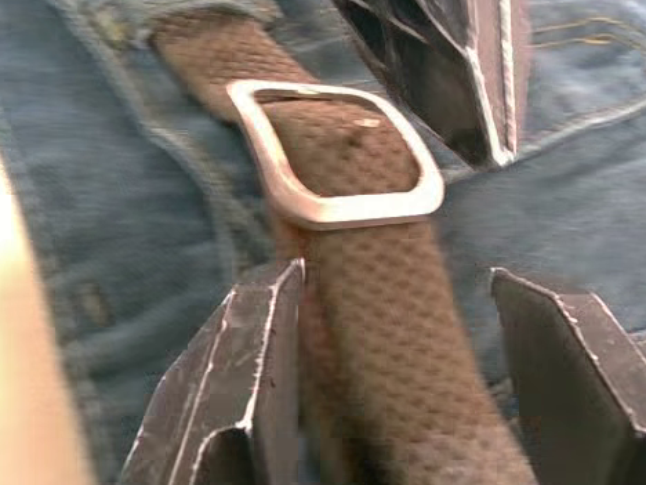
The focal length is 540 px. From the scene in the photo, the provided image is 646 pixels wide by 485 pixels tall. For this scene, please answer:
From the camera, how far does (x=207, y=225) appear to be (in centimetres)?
12.6

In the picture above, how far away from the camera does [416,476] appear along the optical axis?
90 millimetres

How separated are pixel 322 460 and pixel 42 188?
3.26 inches

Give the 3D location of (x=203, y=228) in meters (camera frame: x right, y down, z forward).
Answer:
(-0.027, -0.003, 0.126)

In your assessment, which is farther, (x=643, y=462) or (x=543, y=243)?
(x=543, y=243)

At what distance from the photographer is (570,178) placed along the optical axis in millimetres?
155

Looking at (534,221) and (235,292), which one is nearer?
(235,292)

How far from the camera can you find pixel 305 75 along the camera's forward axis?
13.9 cm

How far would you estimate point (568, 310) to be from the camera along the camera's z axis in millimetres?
74

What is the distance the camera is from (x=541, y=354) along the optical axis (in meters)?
0.08

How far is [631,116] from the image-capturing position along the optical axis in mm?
172

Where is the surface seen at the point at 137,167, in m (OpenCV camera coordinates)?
(-0.043, -0.017, 0.129)

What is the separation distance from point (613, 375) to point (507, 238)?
0.268 ft

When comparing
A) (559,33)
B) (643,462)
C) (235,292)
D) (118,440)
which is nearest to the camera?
(643,462)

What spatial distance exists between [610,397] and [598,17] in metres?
0.18

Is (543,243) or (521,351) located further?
(543,243)

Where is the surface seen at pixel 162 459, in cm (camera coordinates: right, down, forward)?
(-1.6, 2.2, 5.8)

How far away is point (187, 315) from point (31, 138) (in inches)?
2.18

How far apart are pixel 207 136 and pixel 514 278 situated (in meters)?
0.08

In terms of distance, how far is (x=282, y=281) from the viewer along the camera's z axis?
3.31 inches

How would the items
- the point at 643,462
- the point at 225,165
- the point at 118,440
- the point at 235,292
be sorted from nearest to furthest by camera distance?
the point at 643,462 < the point at 235,292 < the point at 118,440 < the point at 225,165

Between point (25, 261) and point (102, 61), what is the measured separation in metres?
0.06

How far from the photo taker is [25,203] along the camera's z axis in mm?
120
